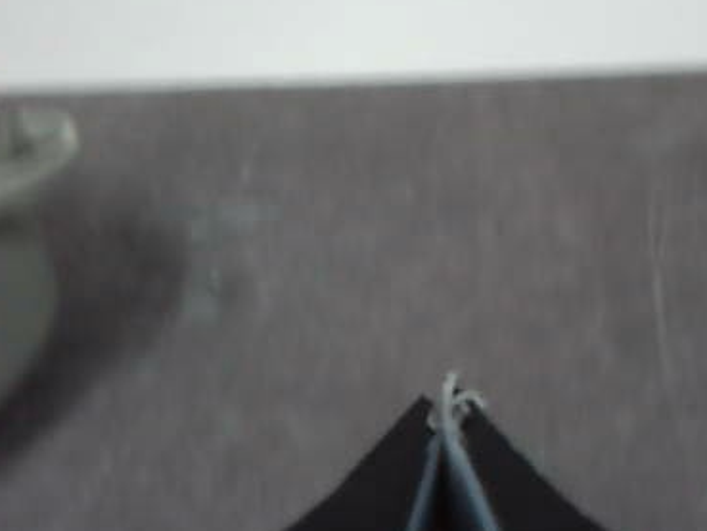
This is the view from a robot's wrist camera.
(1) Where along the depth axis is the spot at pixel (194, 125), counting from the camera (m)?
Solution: 0.690 m
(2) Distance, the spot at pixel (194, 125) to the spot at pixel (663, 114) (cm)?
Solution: 36.7 cm
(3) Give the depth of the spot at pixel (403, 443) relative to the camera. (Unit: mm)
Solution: 110 mm
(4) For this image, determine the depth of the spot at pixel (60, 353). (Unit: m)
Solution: 0.443 m
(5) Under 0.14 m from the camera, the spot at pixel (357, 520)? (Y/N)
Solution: Y
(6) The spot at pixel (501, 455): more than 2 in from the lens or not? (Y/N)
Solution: Y
